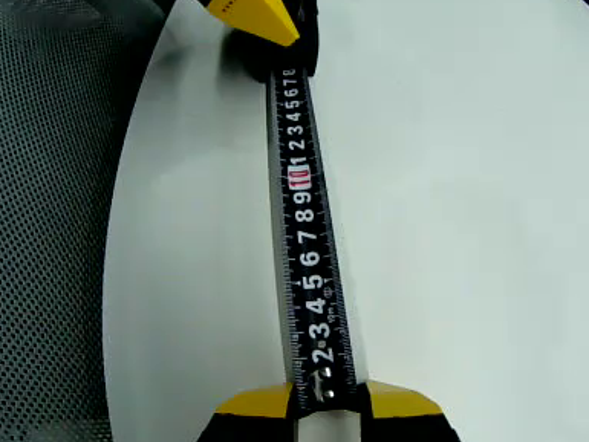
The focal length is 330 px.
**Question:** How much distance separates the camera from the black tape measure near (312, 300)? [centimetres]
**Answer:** About 13.0 centimetres from the camera.

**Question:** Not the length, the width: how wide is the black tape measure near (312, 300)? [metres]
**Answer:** Probably around 0.024 metres.

